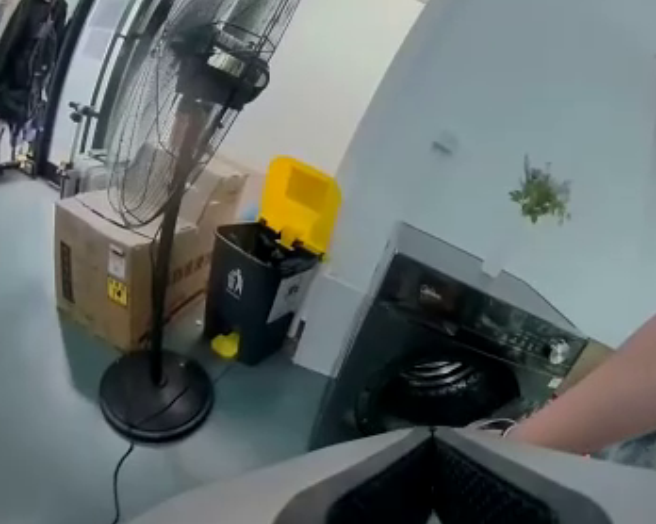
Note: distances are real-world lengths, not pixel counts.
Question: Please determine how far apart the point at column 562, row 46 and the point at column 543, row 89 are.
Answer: approximately 0.266 m

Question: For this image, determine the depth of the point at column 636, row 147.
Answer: approximately 0.839 m

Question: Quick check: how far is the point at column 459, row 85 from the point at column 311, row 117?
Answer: approximately 0.750 m

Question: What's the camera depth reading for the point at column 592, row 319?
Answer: approximately 1.110 m

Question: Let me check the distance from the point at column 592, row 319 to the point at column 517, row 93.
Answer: approximately 1.295 m

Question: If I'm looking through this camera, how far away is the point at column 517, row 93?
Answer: approximately 0.982 m

